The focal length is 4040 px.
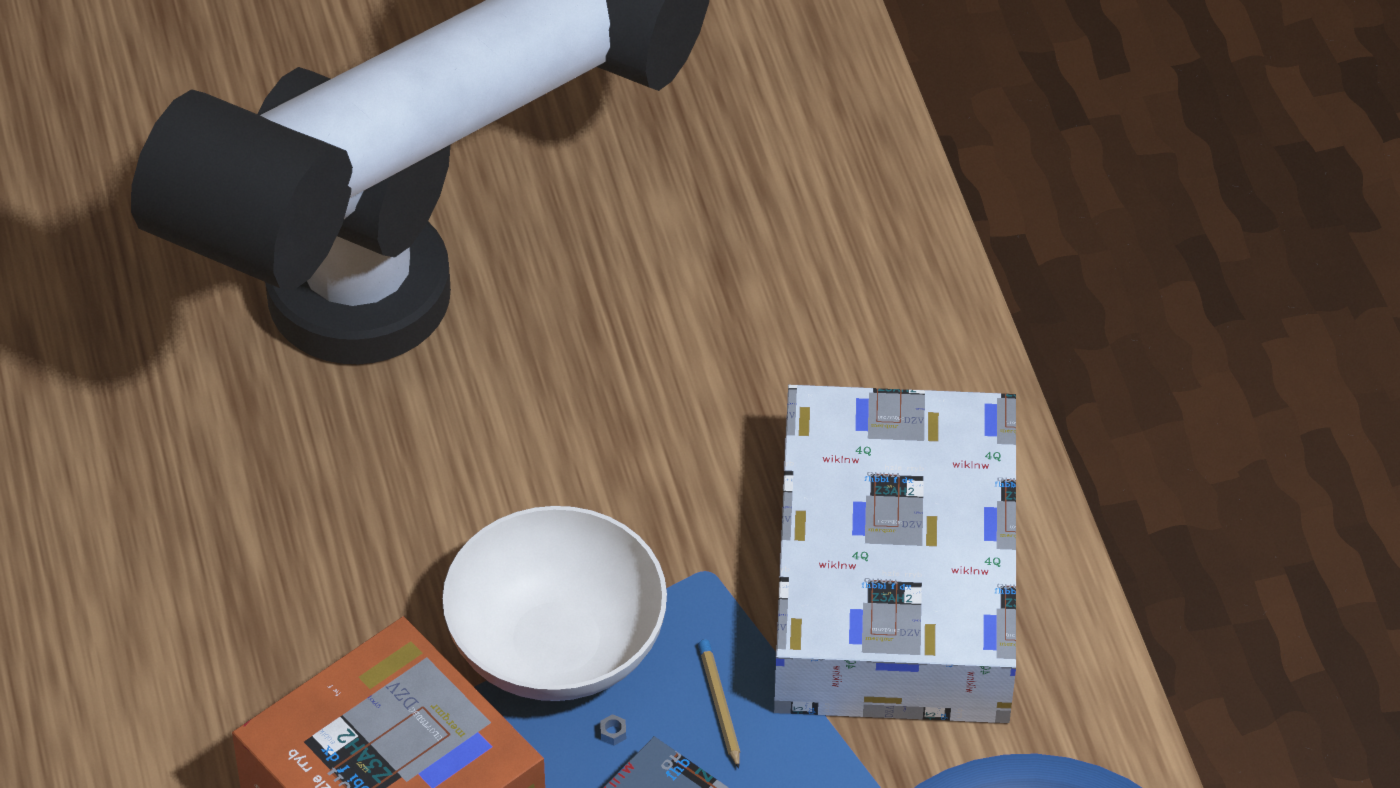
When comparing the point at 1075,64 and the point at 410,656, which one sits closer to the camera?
the point at 410,656

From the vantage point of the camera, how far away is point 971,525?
2595 millimetres

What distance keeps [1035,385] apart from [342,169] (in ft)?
1.694

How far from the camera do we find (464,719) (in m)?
2.494

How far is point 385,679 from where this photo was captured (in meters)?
2.512

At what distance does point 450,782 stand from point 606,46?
531 millimetres

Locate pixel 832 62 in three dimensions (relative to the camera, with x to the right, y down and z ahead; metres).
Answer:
(0.096, -0.241, 2.932)

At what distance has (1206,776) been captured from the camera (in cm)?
342.8

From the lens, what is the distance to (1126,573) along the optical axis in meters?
3.557

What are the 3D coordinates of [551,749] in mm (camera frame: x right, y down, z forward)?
(-94, 226, 2566)

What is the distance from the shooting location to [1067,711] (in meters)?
2.587

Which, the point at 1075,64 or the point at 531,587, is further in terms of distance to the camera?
the point at 1075,64

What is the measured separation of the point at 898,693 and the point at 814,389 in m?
0.225

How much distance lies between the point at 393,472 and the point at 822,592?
0.324 meters

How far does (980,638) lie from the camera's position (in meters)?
2.541

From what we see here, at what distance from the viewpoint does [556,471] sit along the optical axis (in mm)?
2703

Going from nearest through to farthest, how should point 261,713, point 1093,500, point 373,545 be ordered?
point 261,713 < point 373,545 < point 1093,500
